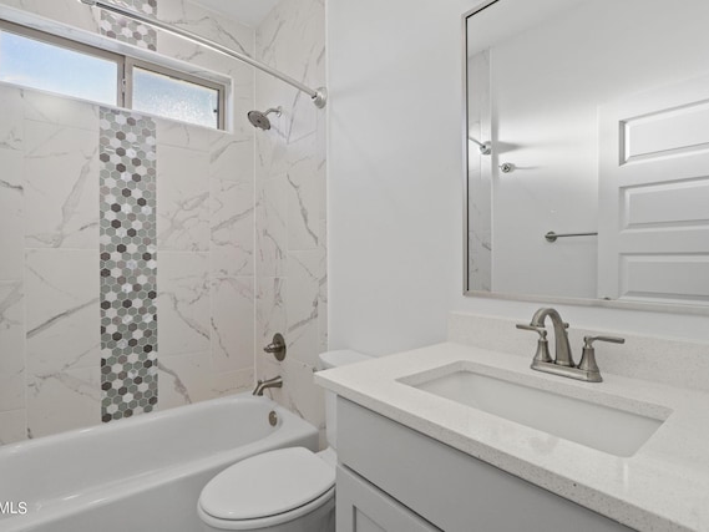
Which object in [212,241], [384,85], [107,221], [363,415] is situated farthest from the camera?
[212,241]

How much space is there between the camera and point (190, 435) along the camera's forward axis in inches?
75.6

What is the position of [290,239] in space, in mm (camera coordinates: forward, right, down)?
(2026, -348, -142)

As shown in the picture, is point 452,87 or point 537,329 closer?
point 537,329

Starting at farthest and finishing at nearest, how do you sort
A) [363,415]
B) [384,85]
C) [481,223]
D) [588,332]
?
1. [384,85]
2. [481,223]
3. [588,332]
4. [363,415]

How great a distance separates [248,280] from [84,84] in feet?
4.34

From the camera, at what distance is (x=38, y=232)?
1642 mm

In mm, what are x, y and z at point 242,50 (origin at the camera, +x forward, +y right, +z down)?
(2265, -687, -1313)

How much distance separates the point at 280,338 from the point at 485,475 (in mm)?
1654

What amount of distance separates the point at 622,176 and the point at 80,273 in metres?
2.12

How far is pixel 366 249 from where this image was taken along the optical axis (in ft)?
5.15

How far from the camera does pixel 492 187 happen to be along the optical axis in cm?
116

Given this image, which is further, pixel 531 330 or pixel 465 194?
pixel 465 194

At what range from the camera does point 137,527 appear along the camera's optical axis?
1264 mm

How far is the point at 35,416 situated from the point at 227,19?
2312 mm

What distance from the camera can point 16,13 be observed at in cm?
159

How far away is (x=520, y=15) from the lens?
1.10 m

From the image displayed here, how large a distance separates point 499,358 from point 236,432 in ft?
5.25

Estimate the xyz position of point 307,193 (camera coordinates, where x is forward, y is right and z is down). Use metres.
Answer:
(1.91, -0.25, -0.37)

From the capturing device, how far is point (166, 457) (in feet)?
6.00

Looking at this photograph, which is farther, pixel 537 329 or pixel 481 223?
pixel 481 223

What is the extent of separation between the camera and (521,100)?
1115 mm

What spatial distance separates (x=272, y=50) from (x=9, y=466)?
2378 mm
